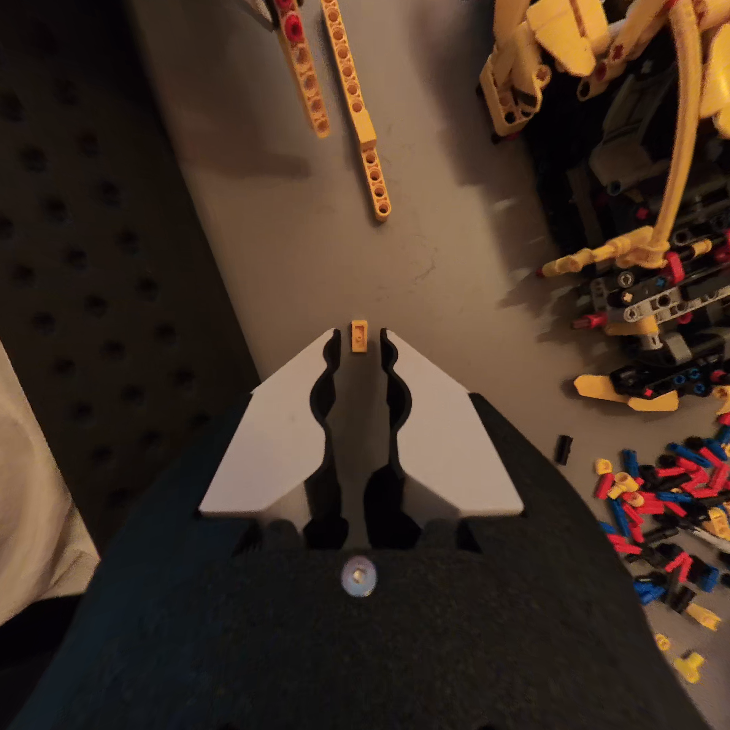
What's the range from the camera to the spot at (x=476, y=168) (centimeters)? Around 15.9cm.
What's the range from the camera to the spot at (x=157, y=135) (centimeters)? Around 14.2cm.
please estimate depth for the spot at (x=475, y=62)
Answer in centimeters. Around 15.4cm.
